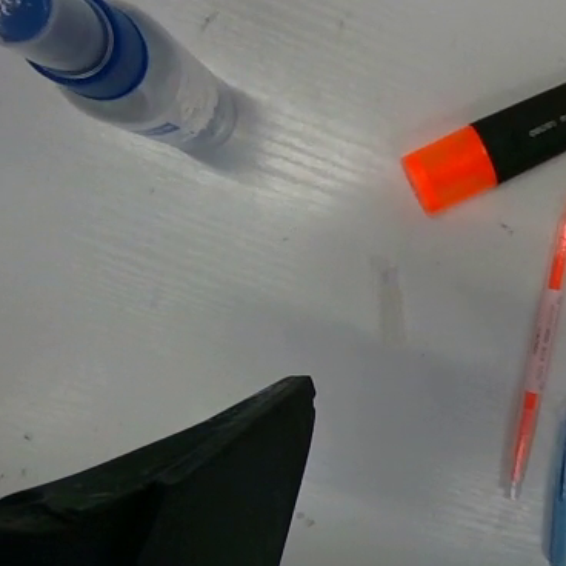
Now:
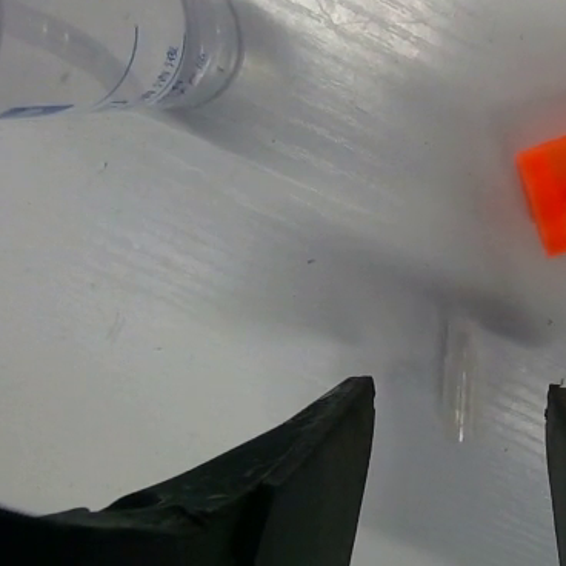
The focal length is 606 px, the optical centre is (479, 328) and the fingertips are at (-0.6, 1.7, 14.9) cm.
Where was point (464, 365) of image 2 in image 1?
[390, 294]
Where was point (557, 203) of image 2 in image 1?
[429, 185]
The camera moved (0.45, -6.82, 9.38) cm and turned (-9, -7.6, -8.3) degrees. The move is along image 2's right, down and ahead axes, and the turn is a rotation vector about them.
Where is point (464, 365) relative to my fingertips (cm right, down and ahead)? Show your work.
Match in image 1: (390, 294)
Lens distortion: small
With the camera's turn undone = (390, 294) rotated by (9, 7.6, 8.3) degrees = (483, 191)
Shift in y = 191 - 365 = -174 px
Pixels from centre = 191 - 328 = -137 px
Depth = (focal length × move down - pixels from centre × move ahead) / shift = (606 × (-6.82) - (-137) × 9.38) / (-174) = (-4132.92 - (-1285.06)) / (-174) = -2847.86 / (-174) = 16.4 cm
Right of the camera = (x - centre x) × depth / focal length = (464 - 479) × 16.4 / 606 = -0.4 cm
Down from the camera = (y - centre y) × depth / focal length = (365 - 328) × 16.4 / 606 = 1.0 cm
Offset = (right, down, depth) - fingertips = (-0.4, 1.0, 16.4) - (-0.6, 1.7, 14.9) = (0.2, -0.7, 1.5) cm
Would closing now pinch that exact spot? maybe
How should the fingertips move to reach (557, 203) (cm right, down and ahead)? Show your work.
Match in image 1: (429, 185)
Lens distortion: small
With the camera's turn undone = (429, 185) rotated by (9, 7.6, 8.3) degrees = (538, 80)
Shift in y = 80 - 203 = -123 px
Pixels from centre = 80 - 328 = -248 px
Depth = (focal length × move down - pixels from centre × move ahead) / shift = (606 × (-6.82) - (-248) × 9.38) / (-123) = (-4132.92 - (-2326.24)) / (-123) = -1806.68 / (-123) = 14.7 cm
Right of the camera = (x - centre x) × depth / focal length = (557 - 479) × 14.7 / 606 = 1.9 cm
Down from the camera = (y - centre y) × depth / focal length = (203 - 328) × 14.7 / 606 = -3.0 cm
Offset = (right, down, depth) - fingertips = (1.9, -3.0, 14.7) - (-0.6, 1.7, 14.9) = (2.5, -4.7, -0.2) cm
Would closing now pinch that exact spot? no
